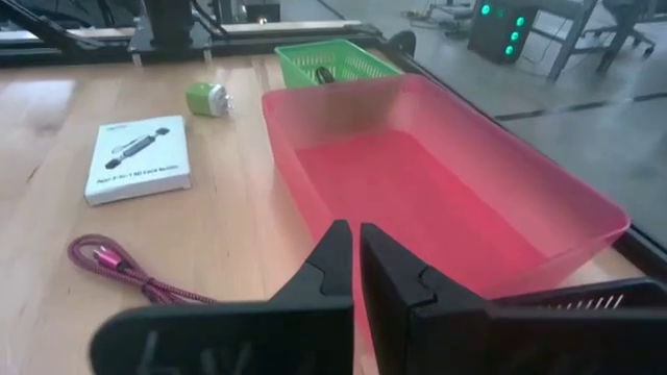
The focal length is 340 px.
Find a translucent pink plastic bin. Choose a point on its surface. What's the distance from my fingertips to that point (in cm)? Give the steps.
Where the fingertips would meet: pixel (365, 243), depth ≈ 10.9 cm
Translucent pink plastic bin: pixel (394, 160), depth ≈ 36.5 cm
Ahead = object depth - fingertip depth = 36.5 - 10.9 = 25.6 cm
Right of the fingertips ≈ 5.6 cm
Down from the fingertips ≈ -4.5 cm
Total distance = √(ahead² + right² + down²) = √(25.6² + 5.6² + (-4.5)²) = 26.6 cm
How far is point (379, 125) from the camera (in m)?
0.40
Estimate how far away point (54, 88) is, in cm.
45.6
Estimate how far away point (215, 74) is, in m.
0.52
